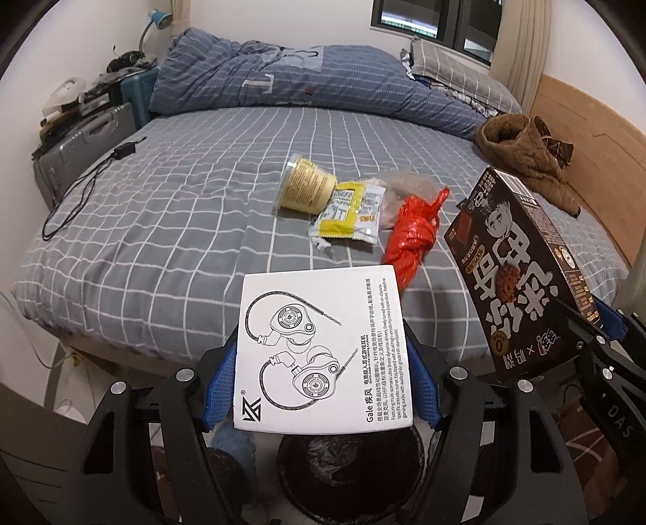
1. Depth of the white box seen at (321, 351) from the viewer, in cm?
9.2 centimeters
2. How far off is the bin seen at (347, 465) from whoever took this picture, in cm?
46.6 centimeters
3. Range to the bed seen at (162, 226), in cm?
31.0 centimeters
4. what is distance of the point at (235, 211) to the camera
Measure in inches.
13.7 inches
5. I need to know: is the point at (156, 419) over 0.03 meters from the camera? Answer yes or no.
Yes
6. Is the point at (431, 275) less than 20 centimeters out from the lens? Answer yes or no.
No
